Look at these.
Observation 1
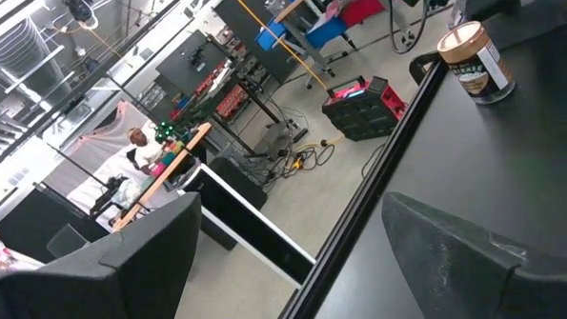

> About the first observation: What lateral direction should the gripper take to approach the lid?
Right.
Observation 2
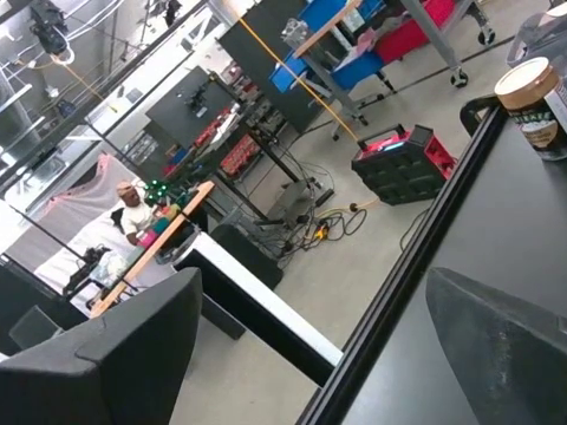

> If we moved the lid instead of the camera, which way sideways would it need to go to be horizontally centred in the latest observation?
Left.
